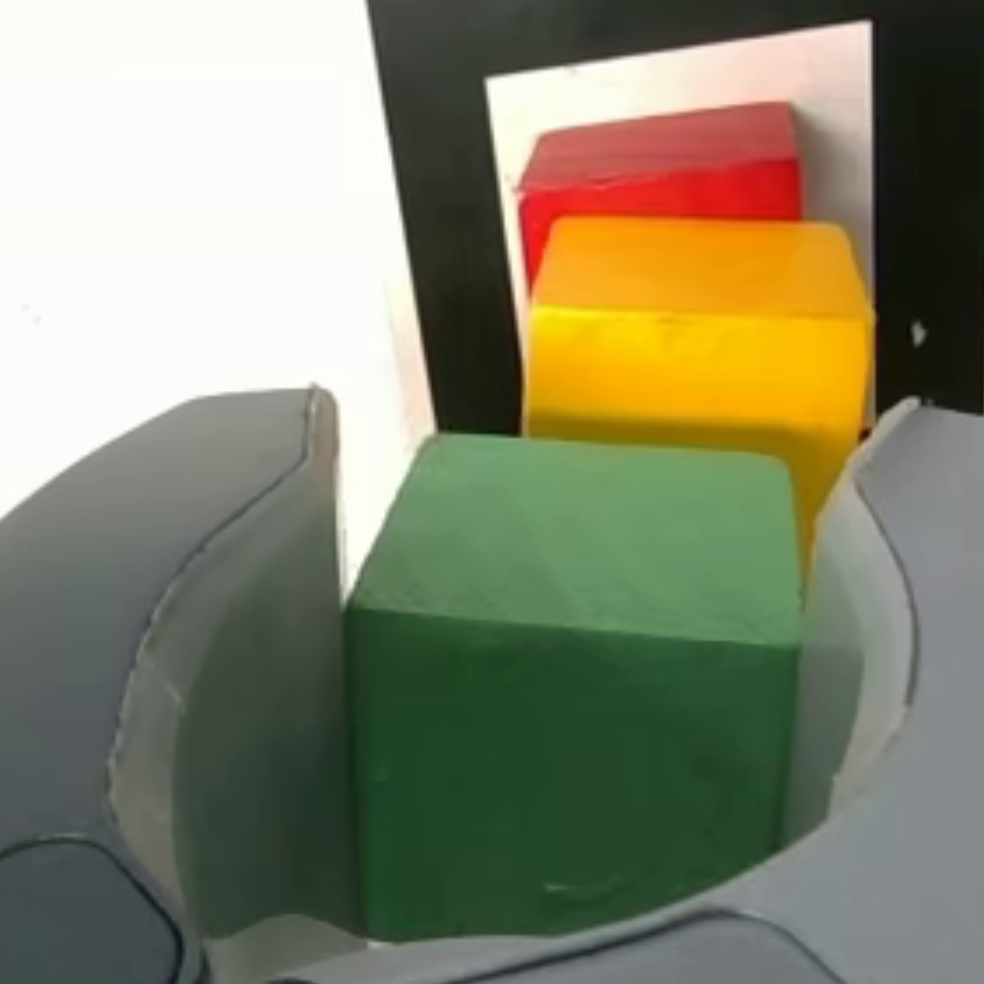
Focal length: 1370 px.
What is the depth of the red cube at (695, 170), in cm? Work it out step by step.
True span ≈ 4.1 cm
Edge pixels: (519, 215), (797, 145)
Apparent span = sqrt((797 - 519)^2 + (215 - 145)^2) = 287 px
Distance = focal length * true span / apparent span = 1370 * 4.1 / 287 = 19.6 cm
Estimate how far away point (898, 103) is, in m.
0.218
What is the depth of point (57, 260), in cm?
26.3
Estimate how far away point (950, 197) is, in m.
0.223
